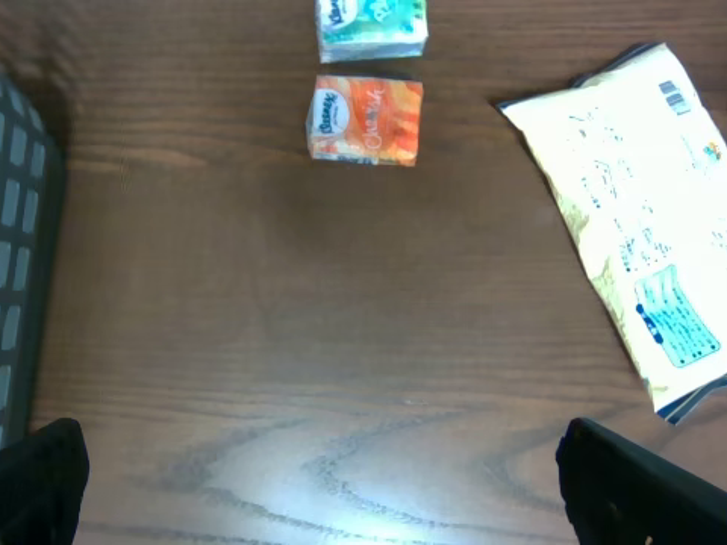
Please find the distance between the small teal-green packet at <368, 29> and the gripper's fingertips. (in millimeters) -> 312
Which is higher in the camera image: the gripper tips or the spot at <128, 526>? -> the gripper tips
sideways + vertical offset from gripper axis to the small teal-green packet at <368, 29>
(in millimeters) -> right 35 and up 75
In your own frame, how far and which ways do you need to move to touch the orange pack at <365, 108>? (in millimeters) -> right 32, up 27 and forward 273
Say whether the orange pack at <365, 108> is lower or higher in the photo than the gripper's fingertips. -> higher
